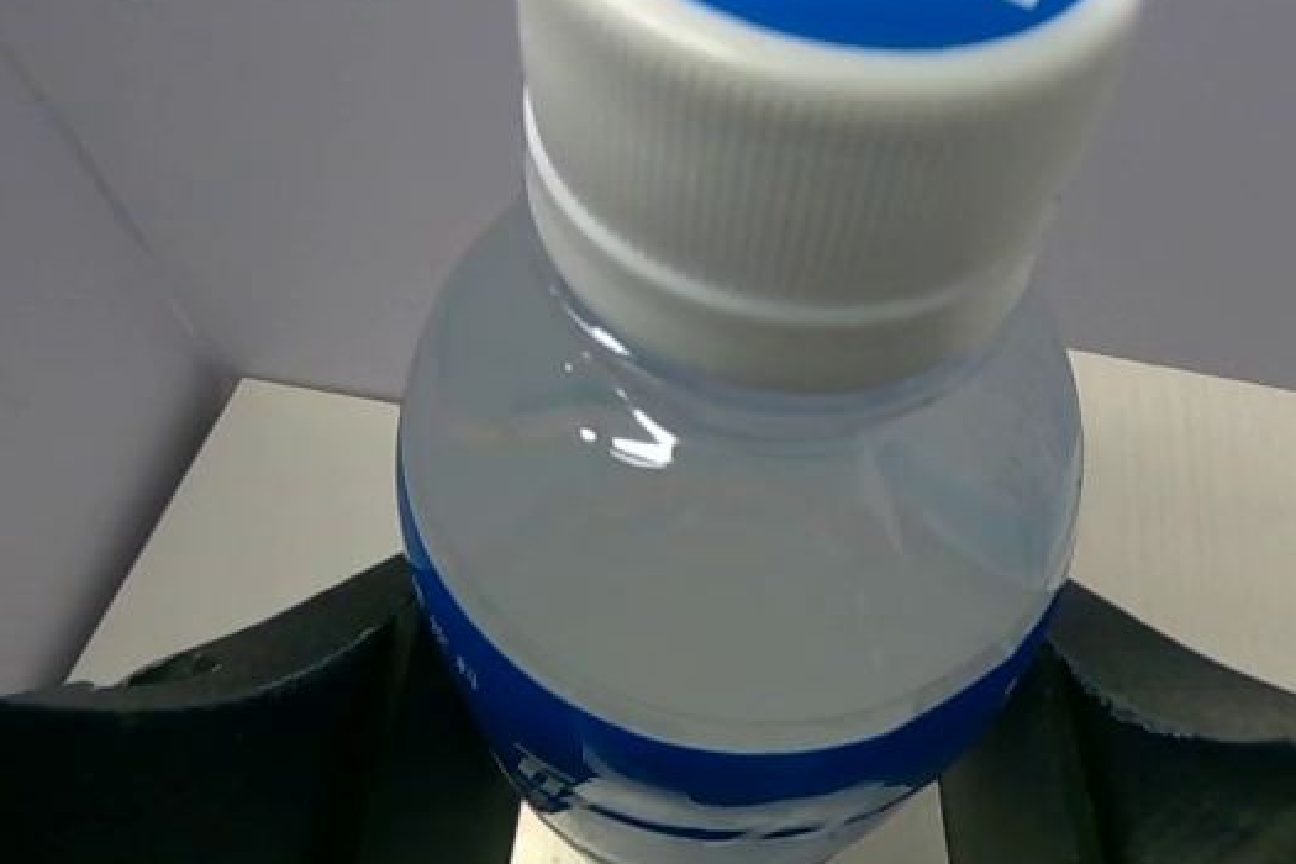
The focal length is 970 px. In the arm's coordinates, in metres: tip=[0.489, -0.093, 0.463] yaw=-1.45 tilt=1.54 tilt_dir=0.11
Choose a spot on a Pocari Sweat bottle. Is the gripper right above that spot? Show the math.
Pocari Sweat bottle: pixel (744, 420)
Where the gripper would land: (711, 712)
Offset right in the picture: about -0.005 m (measured in the arm's xy plane; from this camera angle, the point appears right of the landing spot)
Offset up in the picture: about -0.038 m (measured in the arm's xy plane; from this camera angle, the point appears above the landing spot)
Picture right, in the arm's axes = (cos(yaw), sin(yaw)) = (cos(-1.45), sin(-1.45)) = (0.121, -0.993)
Picture up, in the arm's axes = (-sin(yaw), cos(yaw)) = (0.993, 0.121)
Move = offset right * picture right + offset up * picture up = -0.005 * (0.121, -0.993) + (-0.038) * (0.993, 0.121) = (-0.038, 0.000) m
Target = tip + move = (0.489, -0.093) + (-0.038, 0.000) = (0.451, -0.093) m
Length of the move = sqrt((-0.038)^2 + 0.000^2) = 0.038 m
Lined up (within 0.02 m)? 0.038 >= 0.02, so no
